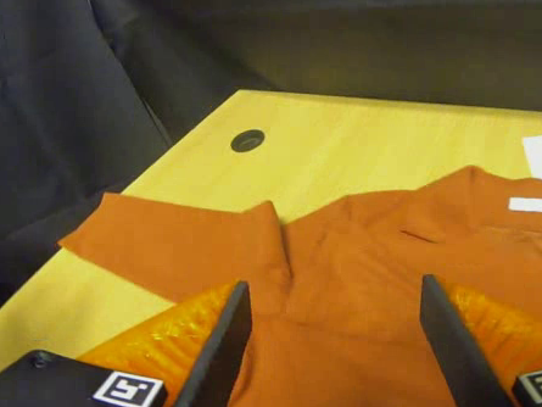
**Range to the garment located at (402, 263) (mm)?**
Maybe 340 mm.

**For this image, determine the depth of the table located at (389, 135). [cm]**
Approximately 51 cm.

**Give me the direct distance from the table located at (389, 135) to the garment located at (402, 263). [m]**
Somewhere around 0.25 m.

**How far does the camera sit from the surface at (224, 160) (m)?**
The camera is 0.59 m from the surface at (224, 160).

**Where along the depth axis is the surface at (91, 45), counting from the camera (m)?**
The surface at (91, 45) sits about 0.69 m away.

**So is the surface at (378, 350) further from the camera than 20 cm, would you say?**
yes

